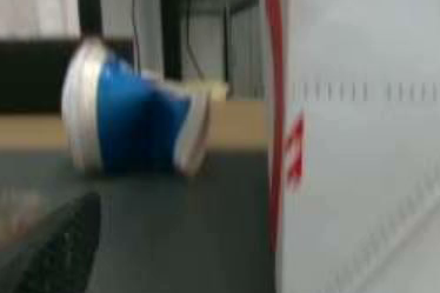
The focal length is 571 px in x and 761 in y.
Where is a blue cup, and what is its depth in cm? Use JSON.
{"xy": [130, 110], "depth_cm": 48.7}
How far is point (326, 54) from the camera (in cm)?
21.6
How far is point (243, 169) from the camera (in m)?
0.522
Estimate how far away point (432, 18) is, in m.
0.213
